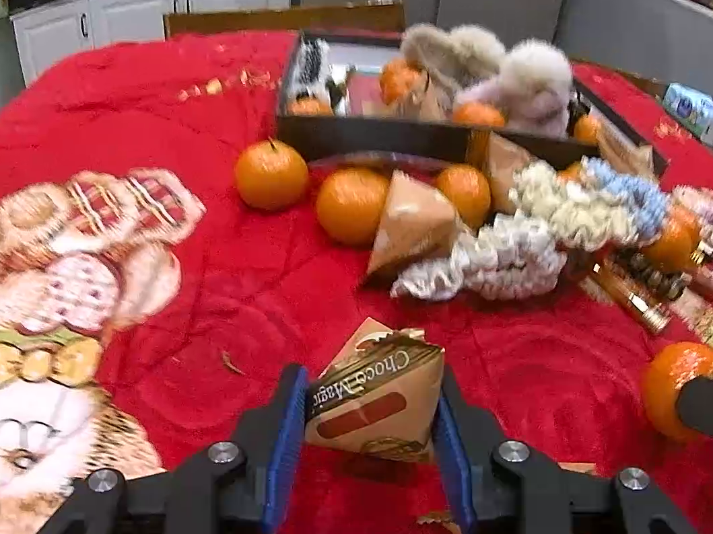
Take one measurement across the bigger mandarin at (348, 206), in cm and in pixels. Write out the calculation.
Actual size ≈ 4.0 cm
Edges: (339, 242), (359, 167)
Apparent size = √((359 − 339)² + (242 − 167)²) = 78 px
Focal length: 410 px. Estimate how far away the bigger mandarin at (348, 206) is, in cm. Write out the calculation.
Distance from the camera = focal length × actual size / apparent size = 410 × 4.0 / 78 = 21.0 cm
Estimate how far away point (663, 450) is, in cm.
13.7
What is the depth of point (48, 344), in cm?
14.6
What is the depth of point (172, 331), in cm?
16.3
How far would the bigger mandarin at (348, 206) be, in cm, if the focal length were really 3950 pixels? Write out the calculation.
Distance from the camera = focal length × actual size / apparent size = 3950 × 4.0 / 78 = 202.6 cm
